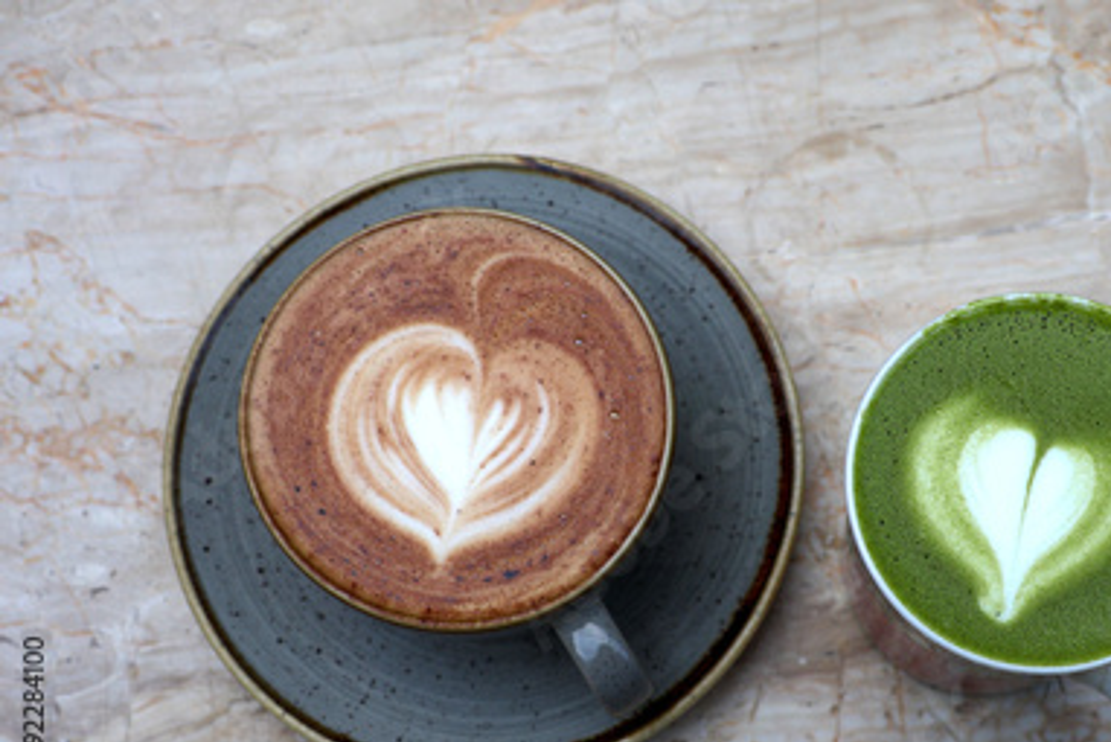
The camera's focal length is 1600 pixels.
<question>The cup rim @ 495,621 — depth?
A: 356 millimeters
B: 248 millimeters</question>
<answer>A</answer>
<question>How much is the distance from the spot at pixel 1042,161 to the cup rim @ 495,621?
A: 196 millimeters
B: 335 millimeters
C: 574 millimeters</question>
<answer>A</answer>
<question>depth of the saucer rim @ 769,557
A: 109 millimeters
B: 390 millimeters
C: 58 millimeters
D: 206 millimeters</question>
<answer>B</answer>
<question>Length of the straight line joining the cappuccino cup @ 466,432 and the saucer rim @ 769,557?
A: 112 millimeters
B: 79 millimeters</question>
<answer>B</answer>
<question>I'd like to know which is nearer the camera: the spot at pixel 1077,472 or the spot at pixel 7,531.
A: the spot at pixel 1077,472
B: the spot at pixel 7,531</question>
<answer>A</answer>
<question>How far away does the cappuccino cup @ 466,432 sit from the point where this was shot?
A: 370 millimeters
B: 194 millimeters</question>
<answer>A</answer>
<question>Find the depth of the speckled ceramic saucer @ 504,670.
A: 1527 millimeters
B: 389 millimeters
C: 3028 millimeters
D: 770 millimeters</question>
<answer>B</answer>
<question>depth from camera for the spot at pixel 891,312
A: 933 millimeters
B: 427 millimeters
C: 195 millimeters</question>
<answer>B</answer>
